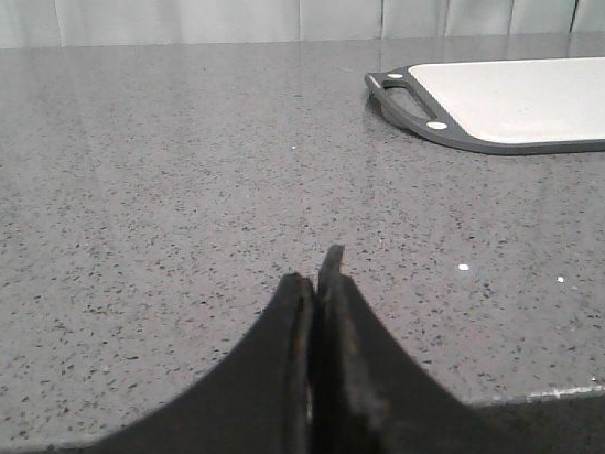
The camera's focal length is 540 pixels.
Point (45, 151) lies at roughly sixteen inches from the camera.
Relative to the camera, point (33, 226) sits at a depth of twelve inches.
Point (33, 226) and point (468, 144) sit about eleven inches from each other.
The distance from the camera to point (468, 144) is fifteen inches.
